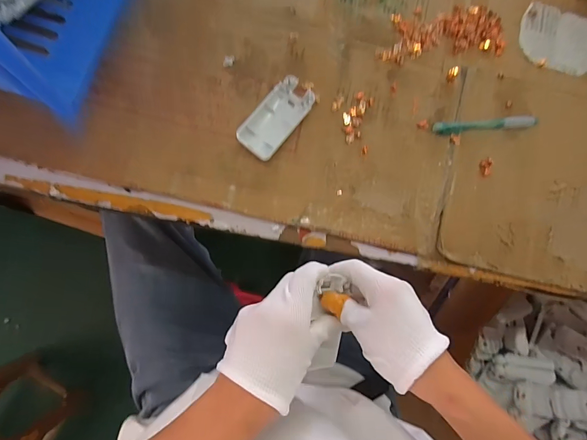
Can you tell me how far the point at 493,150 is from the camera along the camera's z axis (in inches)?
16.64

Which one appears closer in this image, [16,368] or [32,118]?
[32,118]

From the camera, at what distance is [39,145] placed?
0.361 m

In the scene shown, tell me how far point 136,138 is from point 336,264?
0.254 metres

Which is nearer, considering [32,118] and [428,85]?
[32,118]

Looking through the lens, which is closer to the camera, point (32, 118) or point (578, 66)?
point (32, 118)

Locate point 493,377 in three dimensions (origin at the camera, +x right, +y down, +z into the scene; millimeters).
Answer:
(345, 272, 616)

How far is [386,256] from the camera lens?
40.3cm

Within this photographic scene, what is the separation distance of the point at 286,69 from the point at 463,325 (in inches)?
19.69

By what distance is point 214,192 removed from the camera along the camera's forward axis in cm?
38.5

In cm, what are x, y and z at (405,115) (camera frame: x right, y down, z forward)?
(13.1, -12.3, 41.6)

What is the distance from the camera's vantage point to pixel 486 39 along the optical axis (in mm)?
430

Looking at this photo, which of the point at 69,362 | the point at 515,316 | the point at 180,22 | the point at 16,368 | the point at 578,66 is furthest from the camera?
the point at 69,362

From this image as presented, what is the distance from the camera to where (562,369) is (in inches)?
25.15

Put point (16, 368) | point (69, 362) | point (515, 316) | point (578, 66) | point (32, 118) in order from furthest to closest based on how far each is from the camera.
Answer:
1. point (69, 362)
2. point (16, 368)
3. point (515, 316)
4. point (578, 66)
5. point (32, 118)

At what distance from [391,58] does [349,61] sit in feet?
0.165

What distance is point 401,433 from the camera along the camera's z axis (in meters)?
0.310

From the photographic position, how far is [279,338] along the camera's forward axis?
275mm

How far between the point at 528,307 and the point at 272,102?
1.934 feet

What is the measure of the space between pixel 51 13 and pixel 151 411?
48.1 centimetres

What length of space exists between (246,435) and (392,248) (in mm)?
240

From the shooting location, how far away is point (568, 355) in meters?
0.651

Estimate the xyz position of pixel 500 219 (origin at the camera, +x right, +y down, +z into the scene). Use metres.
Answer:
(0.241, 0.000, 0.417)
